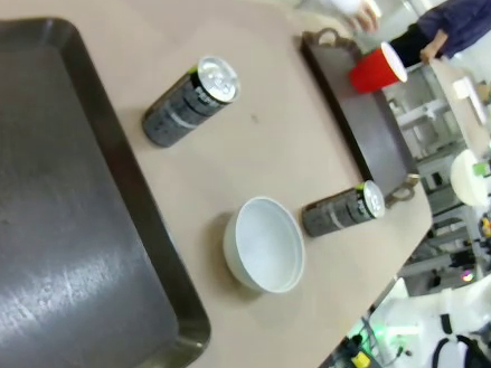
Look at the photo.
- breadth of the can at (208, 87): 1.9 in
